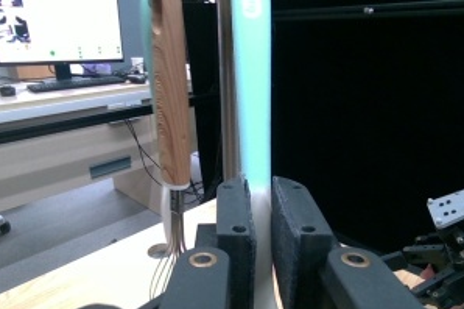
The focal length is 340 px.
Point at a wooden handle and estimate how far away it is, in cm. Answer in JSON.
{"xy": [167, 33], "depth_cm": 17.8}
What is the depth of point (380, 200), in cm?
104.6
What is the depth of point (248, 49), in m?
0.096
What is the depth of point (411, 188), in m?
0.966
